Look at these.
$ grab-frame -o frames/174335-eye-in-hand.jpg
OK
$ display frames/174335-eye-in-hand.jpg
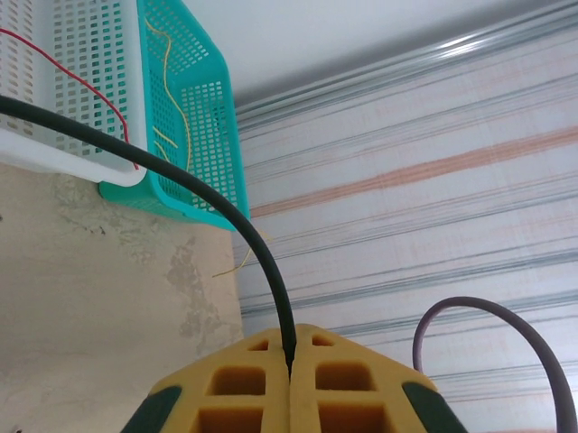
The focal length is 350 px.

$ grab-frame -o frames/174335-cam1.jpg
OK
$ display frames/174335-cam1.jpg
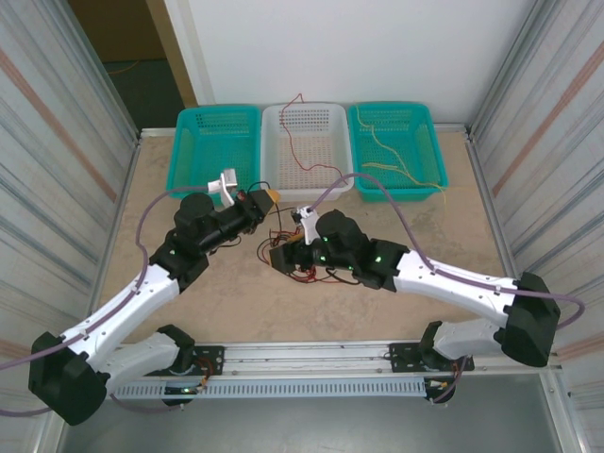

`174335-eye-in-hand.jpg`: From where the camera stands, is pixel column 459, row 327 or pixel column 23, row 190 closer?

pixel column 23, row 190

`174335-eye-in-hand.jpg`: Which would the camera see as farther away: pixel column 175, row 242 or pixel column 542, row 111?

pixel column 542, row 111

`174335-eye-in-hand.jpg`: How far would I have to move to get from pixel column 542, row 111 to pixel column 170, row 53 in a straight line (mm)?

733 mm

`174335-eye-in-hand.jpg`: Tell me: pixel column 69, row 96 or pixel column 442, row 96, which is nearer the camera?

pixel column 69, row 96

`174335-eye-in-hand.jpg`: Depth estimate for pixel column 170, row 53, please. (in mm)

613 mm

